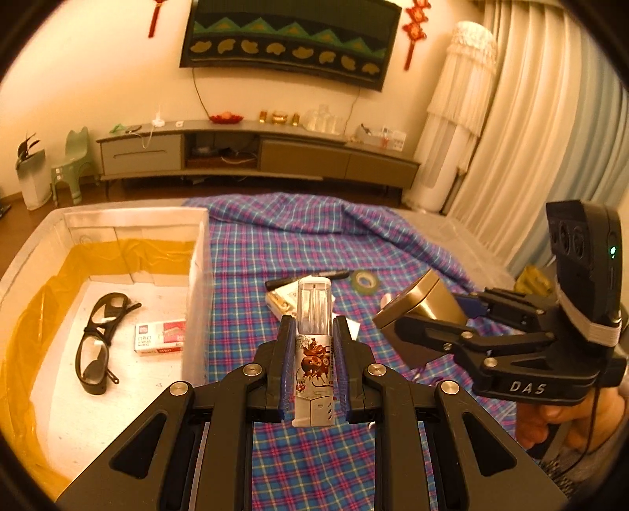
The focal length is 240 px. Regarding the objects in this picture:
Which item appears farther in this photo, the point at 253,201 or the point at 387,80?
the point at 387,80

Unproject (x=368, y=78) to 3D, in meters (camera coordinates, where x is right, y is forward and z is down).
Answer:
(0.402, 1.312, -1.277)

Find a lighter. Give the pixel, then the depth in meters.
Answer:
(313, 354), 0.110 meters

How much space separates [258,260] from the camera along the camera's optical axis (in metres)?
0.369

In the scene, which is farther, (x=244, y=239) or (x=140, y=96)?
(x=140, y=96)

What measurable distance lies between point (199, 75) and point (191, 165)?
657mm

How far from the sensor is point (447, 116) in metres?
1.317

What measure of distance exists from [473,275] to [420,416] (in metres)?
0.533

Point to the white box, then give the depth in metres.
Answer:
(197,271), 0.180 metres

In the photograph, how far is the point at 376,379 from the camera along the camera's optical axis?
0.241 feet

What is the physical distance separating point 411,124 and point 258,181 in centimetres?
136.5

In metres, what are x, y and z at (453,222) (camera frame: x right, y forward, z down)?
(0.474, 0.700, -0.128)

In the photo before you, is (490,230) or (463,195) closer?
(490,230)

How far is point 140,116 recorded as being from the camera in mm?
1160

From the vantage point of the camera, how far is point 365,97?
58.90 inches

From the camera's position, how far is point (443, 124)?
138.0cm

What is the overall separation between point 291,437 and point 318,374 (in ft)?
0.474

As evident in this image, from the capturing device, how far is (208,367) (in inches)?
8.84

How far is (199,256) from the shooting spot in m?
0.194
